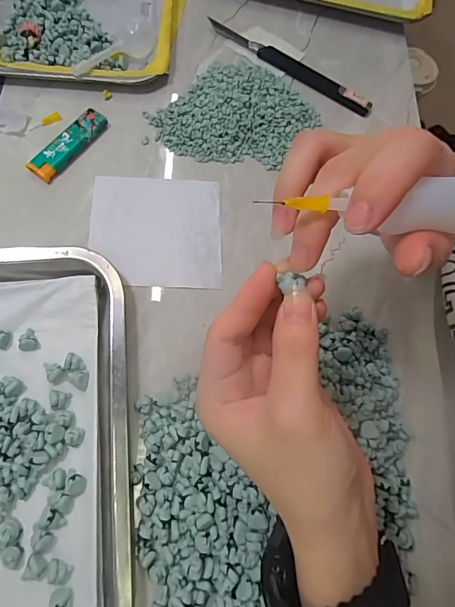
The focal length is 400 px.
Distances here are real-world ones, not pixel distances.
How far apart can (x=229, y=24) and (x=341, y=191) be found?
1.095ft

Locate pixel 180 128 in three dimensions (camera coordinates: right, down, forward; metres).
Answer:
(-0.043, -0.159, 0.343)

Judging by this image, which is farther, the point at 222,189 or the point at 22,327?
the point at 222,189

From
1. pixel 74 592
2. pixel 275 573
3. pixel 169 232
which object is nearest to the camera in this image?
pixel 275 573

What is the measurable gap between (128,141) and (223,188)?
96 mm

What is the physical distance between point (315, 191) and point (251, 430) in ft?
0.35

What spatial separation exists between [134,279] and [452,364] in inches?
9.63

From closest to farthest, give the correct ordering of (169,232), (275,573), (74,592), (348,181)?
1. (348,181)
2. (275,573)
3. (74,592)
4. (169,232)

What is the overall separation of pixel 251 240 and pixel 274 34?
9.46 inches

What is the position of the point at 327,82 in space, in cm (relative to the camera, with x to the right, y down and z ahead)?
(9.9, -22.3, 39.1)

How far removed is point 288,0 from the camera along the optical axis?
40.6 centimetres

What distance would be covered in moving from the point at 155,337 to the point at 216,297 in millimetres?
57

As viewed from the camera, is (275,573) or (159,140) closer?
(275,573)

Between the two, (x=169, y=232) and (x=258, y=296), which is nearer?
(x=258, y=296)

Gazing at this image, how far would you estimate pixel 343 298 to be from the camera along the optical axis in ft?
1.11

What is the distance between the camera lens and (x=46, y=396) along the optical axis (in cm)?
28.3

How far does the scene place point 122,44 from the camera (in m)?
0.34

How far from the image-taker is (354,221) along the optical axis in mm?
160

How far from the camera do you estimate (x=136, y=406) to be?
11.58 inches

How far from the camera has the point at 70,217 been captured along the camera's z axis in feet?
1.04

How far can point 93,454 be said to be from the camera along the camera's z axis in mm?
279

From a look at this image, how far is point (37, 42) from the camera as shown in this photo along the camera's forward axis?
34.1cm

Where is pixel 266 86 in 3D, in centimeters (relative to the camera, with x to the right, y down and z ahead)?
(3.7, -20.9, 36.8)
